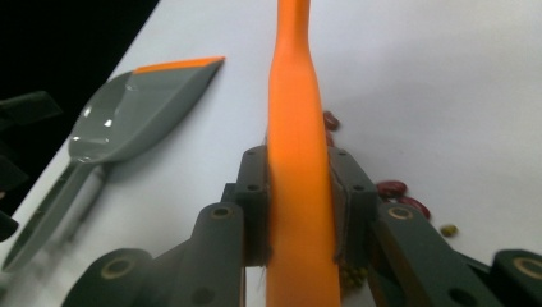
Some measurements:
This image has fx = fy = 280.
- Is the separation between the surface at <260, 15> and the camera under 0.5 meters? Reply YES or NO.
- YES
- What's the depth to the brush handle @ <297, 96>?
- Approximately 0.096 meters.
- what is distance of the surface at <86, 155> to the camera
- It's roughly 0.278 meters from the lens.
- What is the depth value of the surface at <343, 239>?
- I'd say 0.077 meters.
